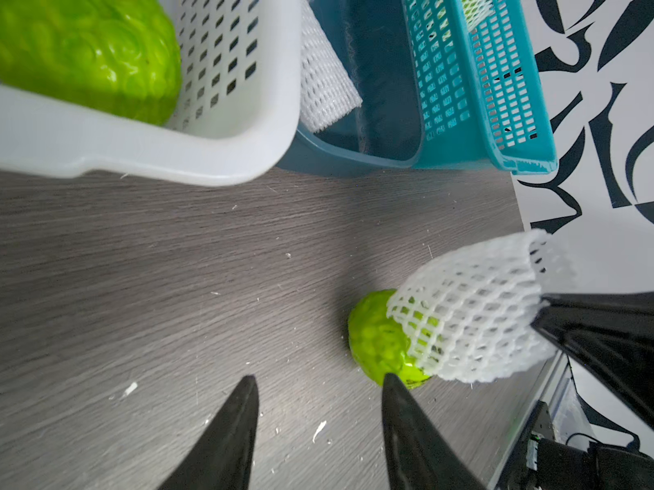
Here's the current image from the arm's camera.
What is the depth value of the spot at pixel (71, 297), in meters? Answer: 0.130
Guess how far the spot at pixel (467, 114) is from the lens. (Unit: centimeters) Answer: 24.9
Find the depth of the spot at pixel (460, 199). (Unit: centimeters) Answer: 42.5
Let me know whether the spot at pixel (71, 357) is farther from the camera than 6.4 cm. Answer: yes
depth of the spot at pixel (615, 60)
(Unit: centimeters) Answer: 51.1
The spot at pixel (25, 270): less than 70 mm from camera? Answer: no
